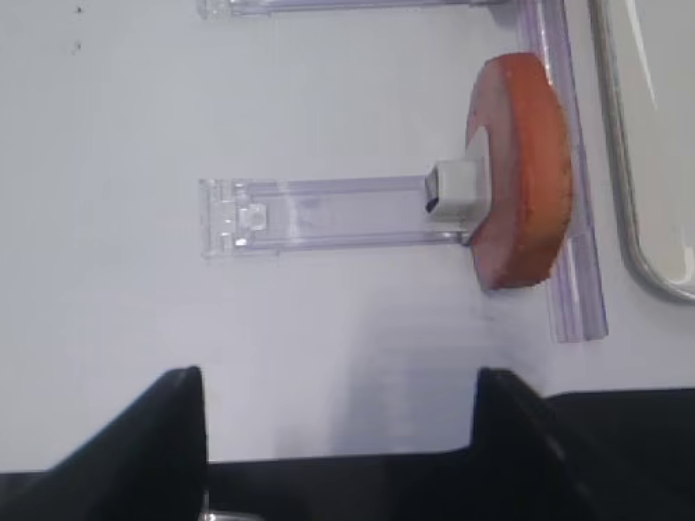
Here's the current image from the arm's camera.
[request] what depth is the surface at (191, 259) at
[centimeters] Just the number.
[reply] 32.3
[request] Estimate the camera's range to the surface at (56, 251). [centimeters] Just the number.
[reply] 32.1
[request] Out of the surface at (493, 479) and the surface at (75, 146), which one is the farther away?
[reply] surface at (75, 146)
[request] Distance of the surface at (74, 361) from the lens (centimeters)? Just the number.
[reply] 31.2
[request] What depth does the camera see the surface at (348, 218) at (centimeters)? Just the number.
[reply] 32.9
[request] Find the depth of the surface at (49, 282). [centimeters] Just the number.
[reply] 31.8
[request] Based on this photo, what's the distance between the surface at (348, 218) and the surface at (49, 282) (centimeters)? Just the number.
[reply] 14.3
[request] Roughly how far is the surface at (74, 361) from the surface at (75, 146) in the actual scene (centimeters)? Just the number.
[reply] 10.4
